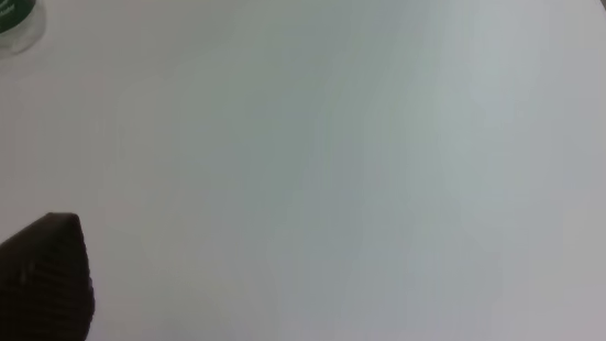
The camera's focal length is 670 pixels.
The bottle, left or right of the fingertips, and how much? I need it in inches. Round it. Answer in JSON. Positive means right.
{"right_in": -8}
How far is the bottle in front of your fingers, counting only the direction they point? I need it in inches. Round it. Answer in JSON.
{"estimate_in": 12}
